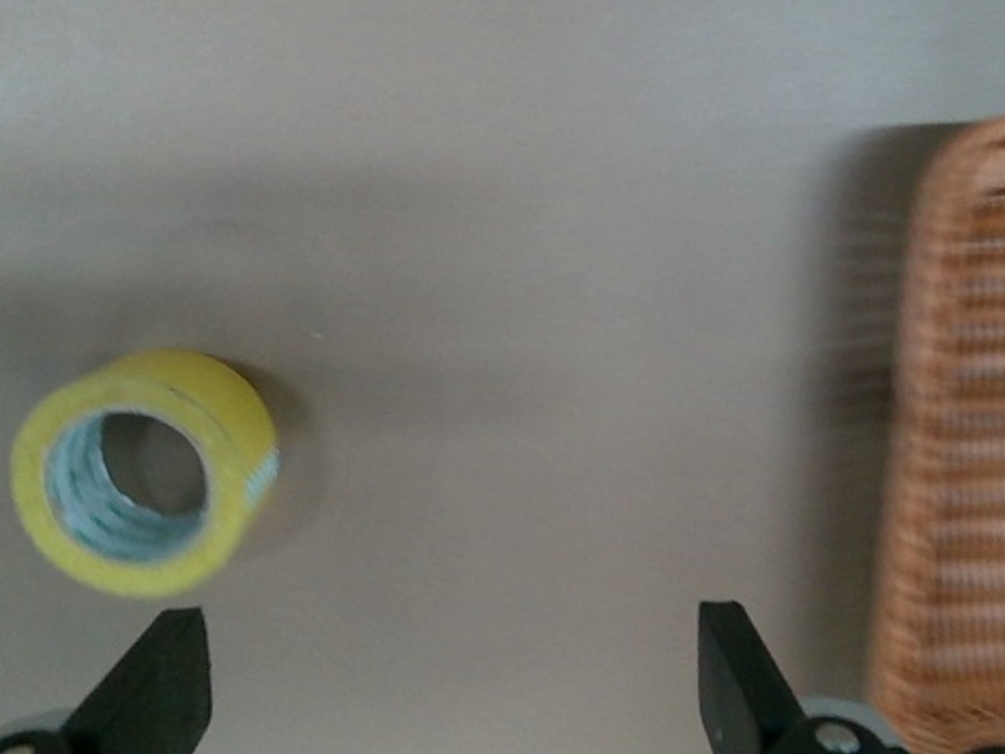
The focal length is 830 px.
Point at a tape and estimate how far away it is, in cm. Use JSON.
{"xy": [125, 548], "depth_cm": 40.0}
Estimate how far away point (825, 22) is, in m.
0.361
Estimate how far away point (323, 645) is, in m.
0.439
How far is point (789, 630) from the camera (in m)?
0.422
